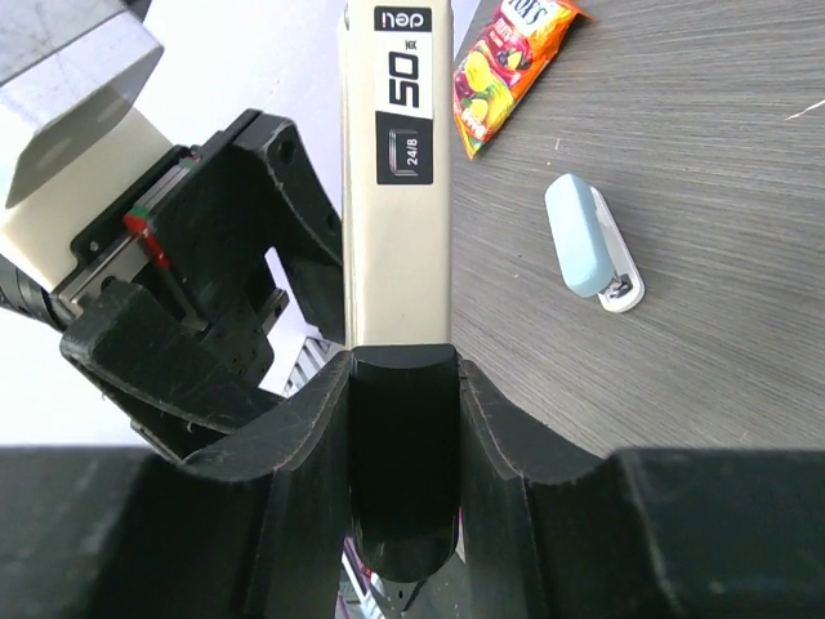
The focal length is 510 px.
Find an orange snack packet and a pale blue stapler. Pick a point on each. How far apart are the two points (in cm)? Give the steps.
Orange snack packet: at (513, 48), depth ~ 46.6 cm
Pale blue stapler: at (597, 263), depth ~ 30.4 cm
Offset across the image ~ 21.6 cm
Depth offset = 46.6 - 30.4 = 16.2 cm
Straight-line distance = sqrt(offset across the image**2 + depth offset**2) = sqrt(21.6**2 + 16.2**2) = 27.0 cm
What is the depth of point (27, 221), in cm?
12.6
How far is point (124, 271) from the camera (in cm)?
14.6
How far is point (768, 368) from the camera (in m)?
0.260
